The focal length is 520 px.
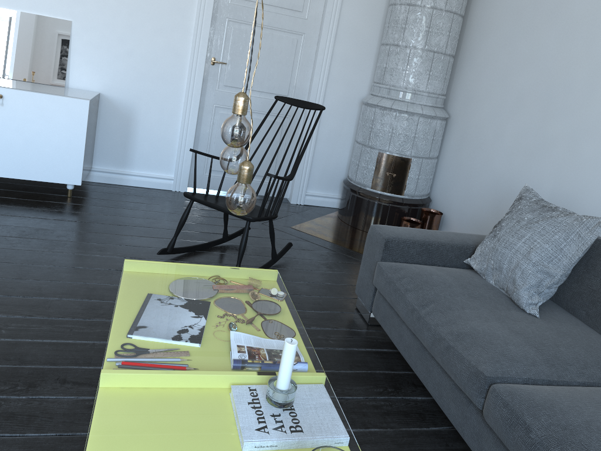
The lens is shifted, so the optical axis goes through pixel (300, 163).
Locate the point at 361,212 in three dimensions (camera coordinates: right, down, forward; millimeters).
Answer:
(501, 400, 4225)

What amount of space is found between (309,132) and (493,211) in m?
1.70

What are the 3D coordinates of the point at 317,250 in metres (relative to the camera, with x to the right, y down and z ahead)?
(0.12, 0.60, 3.60)

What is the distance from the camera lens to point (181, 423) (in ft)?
31.1

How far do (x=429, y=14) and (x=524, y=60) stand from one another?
83cm

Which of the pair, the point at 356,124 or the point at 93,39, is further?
the point at 356,124

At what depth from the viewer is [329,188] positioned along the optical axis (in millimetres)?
4745

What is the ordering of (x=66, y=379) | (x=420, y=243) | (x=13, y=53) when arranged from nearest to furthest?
1. (x=66, y=379)
2. (x=420, y=243)
3. (x=13, y=53)

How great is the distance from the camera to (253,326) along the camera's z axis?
10.5 meters

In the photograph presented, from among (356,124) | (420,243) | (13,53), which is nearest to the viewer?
(420,243)

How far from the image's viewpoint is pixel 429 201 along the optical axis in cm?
432

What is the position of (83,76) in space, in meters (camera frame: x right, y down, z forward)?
(-1.70, -0.69, 4.03)

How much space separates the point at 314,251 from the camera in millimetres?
3565

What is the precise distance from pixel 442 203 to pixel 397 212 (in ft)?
1.31

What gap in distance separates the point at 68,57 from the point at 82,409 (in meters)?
2.99

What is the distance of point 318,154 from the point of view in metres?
4.64

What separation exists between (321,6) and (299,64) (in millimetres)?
520

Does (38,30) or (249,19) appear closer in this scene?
(38,30)

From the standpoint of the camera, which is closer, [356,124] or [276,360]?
[356,124]

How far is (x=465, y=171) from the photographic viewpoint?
3.97 metres

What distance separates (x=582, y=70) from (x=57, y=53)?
11.9 feet

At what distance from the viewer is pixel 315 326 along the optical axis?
2543 millimetres

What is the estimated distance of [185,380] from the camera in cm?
969
